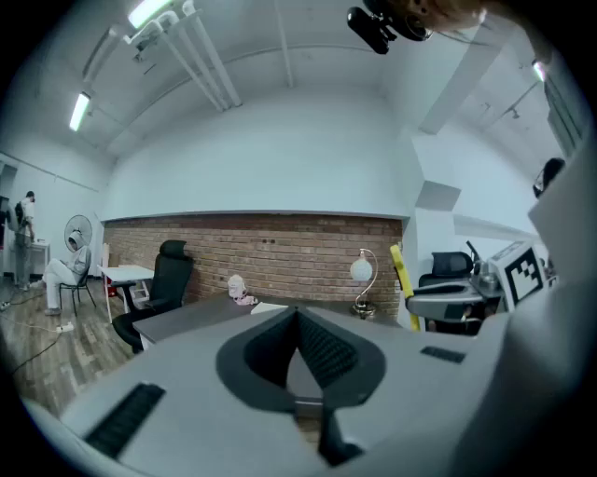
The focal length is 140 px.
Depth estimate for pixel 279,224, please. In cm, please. Pixel 279,224 sits about 114.0cm away.
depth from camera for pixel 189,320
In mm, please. I'd estimate 510mm.
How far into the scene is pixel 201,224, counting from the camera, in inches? 48.4in.
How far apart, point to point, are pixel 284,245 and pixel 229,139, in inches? I get 48.0in.
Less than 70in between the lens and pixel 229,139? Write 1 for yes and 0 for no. 1
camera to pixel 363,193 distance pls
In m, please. I'd estimate 0.963m.
